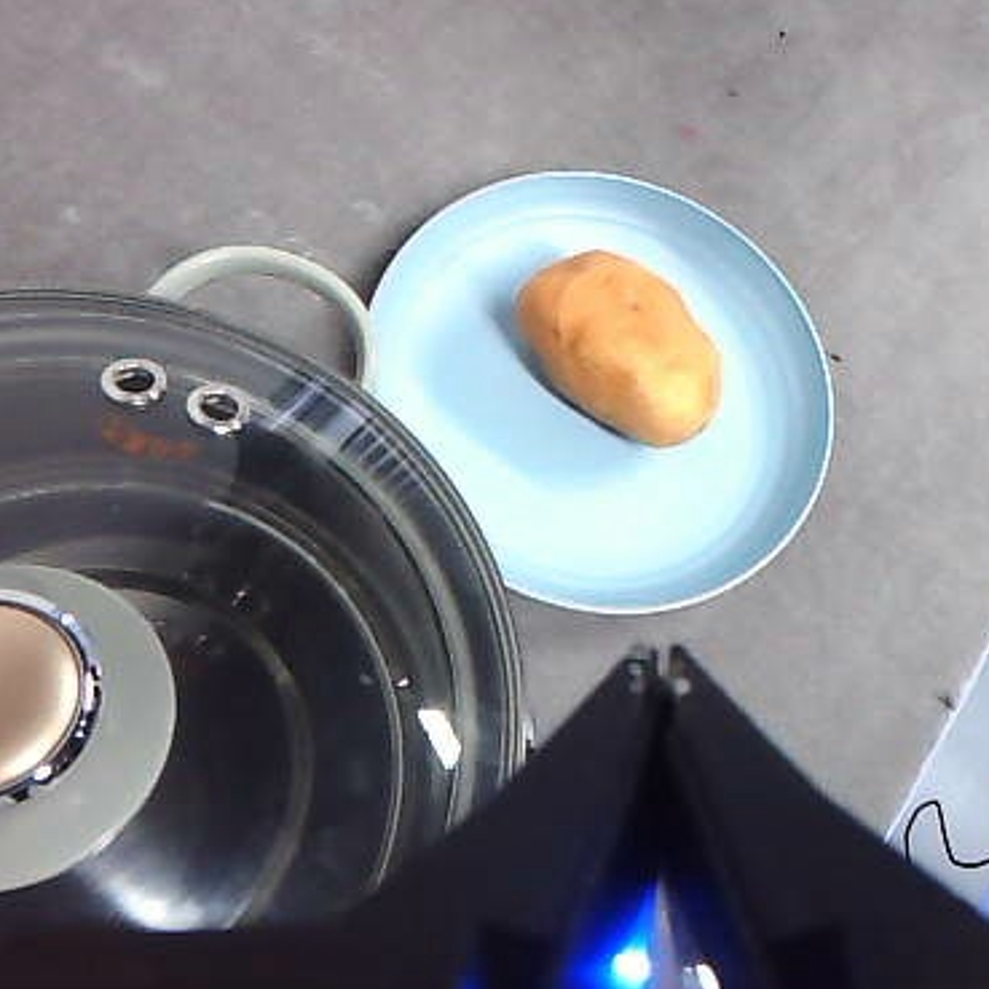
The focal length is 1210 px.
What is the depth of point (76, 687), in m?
0.252
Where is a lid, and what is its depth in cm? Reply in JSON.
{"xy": [146, 628], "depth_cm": 27.8}
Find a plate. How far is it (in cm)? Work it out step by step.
Pixel: (599, 521)
Edge pixels: (478, 191), (747, 575)
Span in the image = √((747 - 478)² + (575 - 191)²) = 469 px
Real span ≈ 20.1 cm
Distance = focal length · real span / span in the image = 1210 · 20.1 / 469 = 51.9 cm
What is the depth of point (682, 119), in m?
0.601
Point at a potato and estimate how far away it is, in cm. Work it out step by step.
Pixel: (612, 331)
Edge pixels: (544, 268), (703, 427)
Span in the image = √((703 - 544)² + (427 - 268)²) = 225 px
Real span ≈ 9.1 cm
Distance = focal length · real span / span in the image = 1210 · 9.1 / 225 = 48.9 cm
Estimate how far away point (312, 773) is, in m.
0.361
